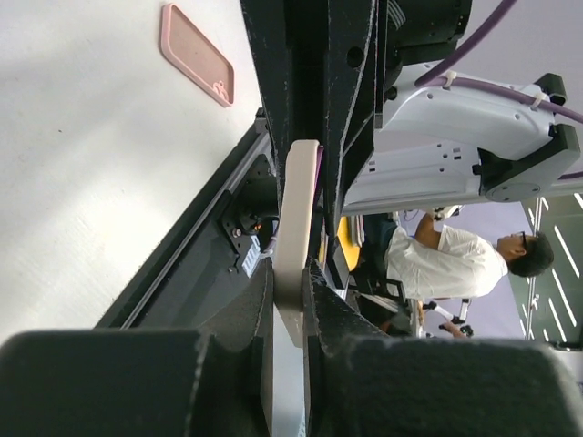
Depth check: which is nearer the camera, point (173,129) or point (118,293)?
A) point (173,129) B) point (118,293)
B) point (118,293)
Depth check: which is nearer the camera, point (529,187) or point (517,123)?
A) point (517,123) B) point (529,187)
A) point (517,123)
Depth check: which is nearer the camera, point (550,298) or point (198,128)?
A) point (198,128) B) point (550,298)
A) point (198,128)
